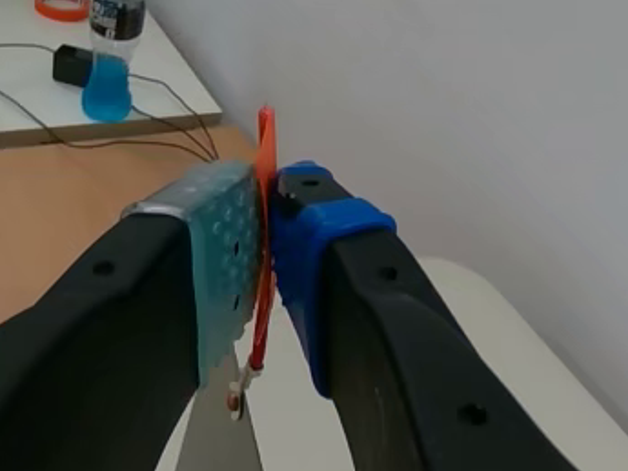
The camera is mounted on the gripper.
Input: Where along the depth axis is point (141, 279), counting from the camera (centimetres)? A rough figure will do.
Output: 9 centimetres
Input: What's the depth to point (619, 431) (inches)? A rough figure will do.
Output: 22 inches
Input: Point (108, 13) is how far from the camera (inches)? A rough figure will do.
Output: 36 inches
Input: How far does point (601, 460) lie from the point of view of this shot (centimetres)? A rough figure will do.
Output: 53 centimetres
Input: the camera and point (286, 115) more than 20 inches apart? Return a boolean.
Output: true
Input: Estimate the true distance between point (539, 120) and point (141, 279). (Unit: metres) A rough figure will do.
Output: 0.62 metres
